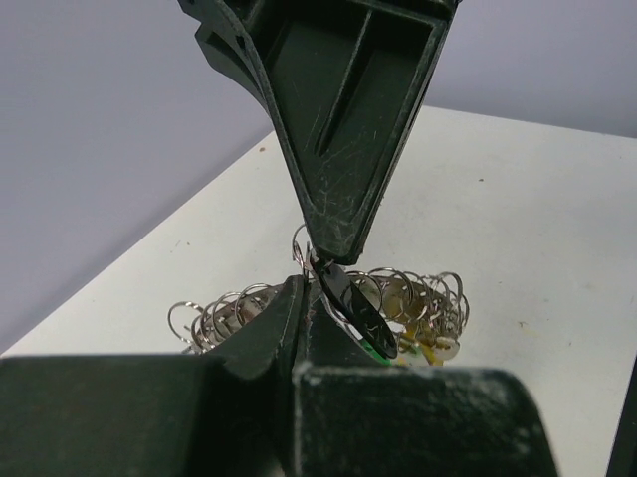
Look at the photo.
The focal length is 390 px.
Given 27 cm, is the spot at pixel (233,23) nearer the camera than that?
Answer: yes
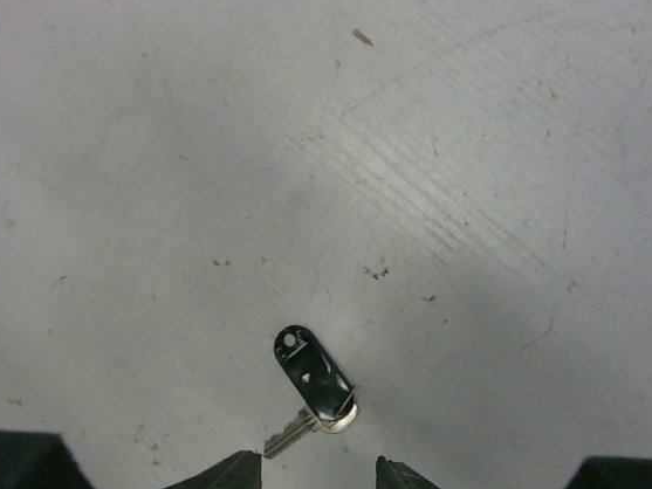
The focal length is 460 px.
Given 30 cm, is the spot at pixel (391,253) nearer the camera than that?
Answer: yes
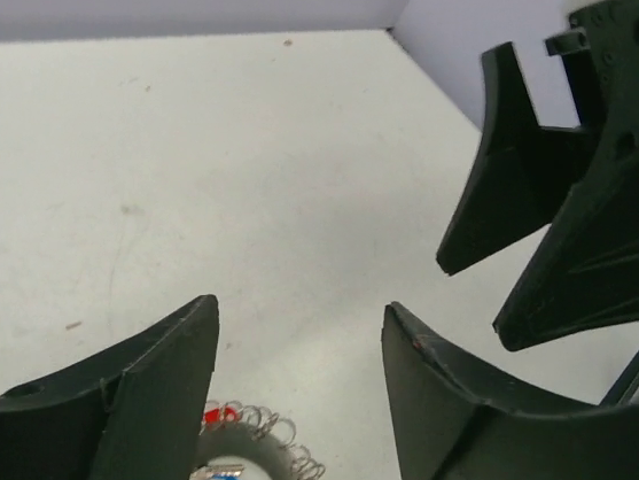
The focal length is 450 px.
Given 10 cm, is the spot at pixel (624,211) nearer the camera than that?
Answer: no
